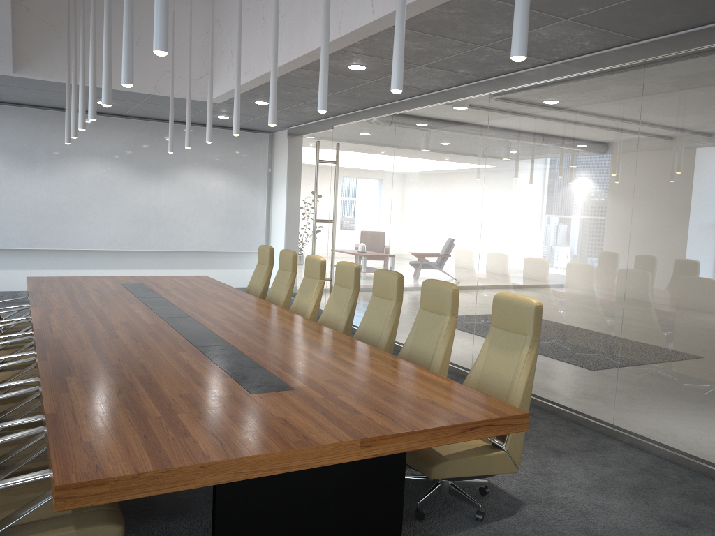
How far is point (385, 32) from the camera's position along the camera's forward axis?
5427 millimetres

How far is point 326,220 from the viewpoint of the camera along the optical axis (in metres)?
10.8

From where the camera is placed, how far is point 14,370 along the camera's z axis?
17.1ft

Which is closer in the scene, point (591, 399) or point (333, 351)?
point (333, 351)

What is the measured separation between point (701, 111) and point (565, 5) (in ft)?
4.67

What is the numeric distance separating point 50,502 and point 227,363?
133 cm

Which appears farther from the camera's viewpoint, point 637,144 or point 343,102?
point 343,102

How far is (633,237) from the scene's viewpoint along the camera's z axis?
542 centimetres

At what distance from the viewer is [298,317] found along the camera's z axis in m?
5.88

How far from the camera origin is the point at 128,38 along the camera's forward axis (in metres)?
3.77

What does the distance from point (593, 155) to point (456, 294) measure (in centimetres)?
213

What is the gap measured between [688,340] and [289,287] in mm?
4385

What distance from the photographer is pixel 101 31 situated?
27.9ft

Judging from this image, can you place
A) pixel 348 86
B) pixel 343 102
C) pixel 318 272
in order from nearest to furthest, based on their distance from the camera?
1. pixel 318 272
2. pixel 348 86
3. pixel 343 102

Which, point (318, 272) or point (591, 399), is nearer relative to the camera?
point (591, 399)

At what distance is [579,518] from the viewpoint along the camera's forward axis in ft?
13.3

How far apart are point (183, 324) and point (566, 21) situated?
398 centimetres

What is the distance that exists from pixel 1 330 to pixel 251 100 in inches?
185

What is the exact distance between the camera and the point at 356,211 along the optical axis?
9.83 metres

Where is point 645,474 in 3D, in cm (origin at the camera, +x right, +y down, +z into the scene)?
(225, 161, 483)

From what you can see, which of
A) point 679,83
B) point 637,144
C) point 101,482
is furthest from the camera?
point 637,144

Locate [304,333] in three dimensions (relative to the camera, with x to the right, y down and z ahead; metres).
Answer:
(-0.45, 0.54, 5.17)

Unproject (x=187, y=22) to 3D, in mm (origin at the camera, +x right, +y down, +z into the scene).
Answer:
(-2479, -3578, 9028)
